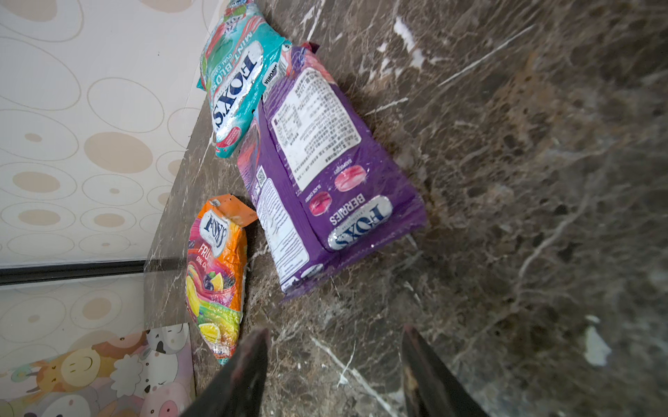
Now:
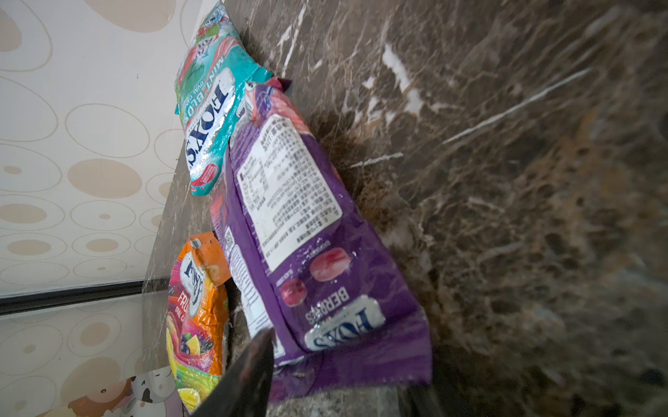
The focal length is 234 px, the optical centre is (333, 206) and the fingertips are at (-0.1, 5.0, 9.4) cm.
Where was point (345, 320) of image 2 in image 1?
[362, 216]
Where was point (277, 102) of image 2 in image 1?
[310, 59]
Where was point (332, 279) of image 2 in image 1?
[352, 188]
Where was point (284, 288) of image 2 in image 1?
[312, 202]
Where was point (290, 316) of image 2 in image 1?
[316, 223]
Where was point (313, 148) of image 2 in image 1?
[339, 93]
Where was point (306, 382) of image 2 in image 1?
[324, 279]
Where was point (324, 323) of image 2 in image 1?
[344, 222]
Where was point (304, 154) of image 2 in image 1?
[332, 96]
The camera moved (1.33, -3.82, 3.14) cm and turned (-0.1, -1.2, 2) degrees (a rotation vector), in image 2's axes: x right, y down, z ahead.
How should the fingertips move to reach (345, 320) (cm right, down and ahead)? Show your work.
Match in image 1: (362, 216)
Lens distortion: small
Without the rotation = (362, 216) rotated by (0.1, 1.2, -2) degrees = (367, 215)
Disparity in y = 215 − 320 = -105 px
Pixels from centre = 215 − 206 = 9 px
Depth = (focal length × move down − pixels from centre × move ahead) / disparity = (234 × (-3.82) − 9 × 3.14) / (-105) = (-893.88 − 28.26) / (-105) = -922.14 / (-105) = 8.8 cm
Right of the camera ≈ 0.4 cm
Down from the camera ≈ 4.0 cm
From the fingertips = (right, down, depth) − fingertips = (0.4, 4.0, 8.8) − (-0.1, 5.0, 9.4) = (0.5, -1.0, -0.6) cm
Is that point where the fingertips would close? maybe
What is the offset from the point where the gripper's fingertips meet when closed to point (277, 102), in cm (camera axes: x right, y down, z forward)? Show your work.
Match in image 1: (310, 59)
Lens distortion: small, but non-square pixels can throw off triangulation
Estimated depth ≈ 11.8 cm
Right of the camera ≈ -2.8 cm
Down from the camera ≈ -4.9 cm
From the fingertips = (right, down, depth) − fingertips = (-2.8, -4.9, 11.8) − (-0.1, 5.0, 9.4) = (-2.7, -9.9, 2.4) cm
Is that point where the fingertips would close? no
